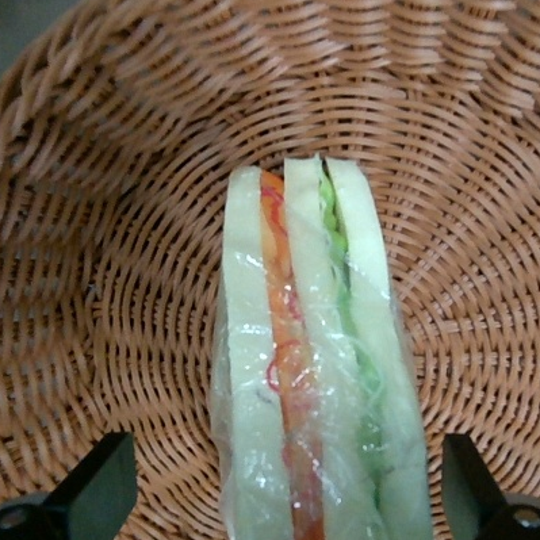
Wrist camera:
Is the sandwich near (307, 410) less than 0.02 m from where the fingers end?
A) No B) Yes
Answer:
A
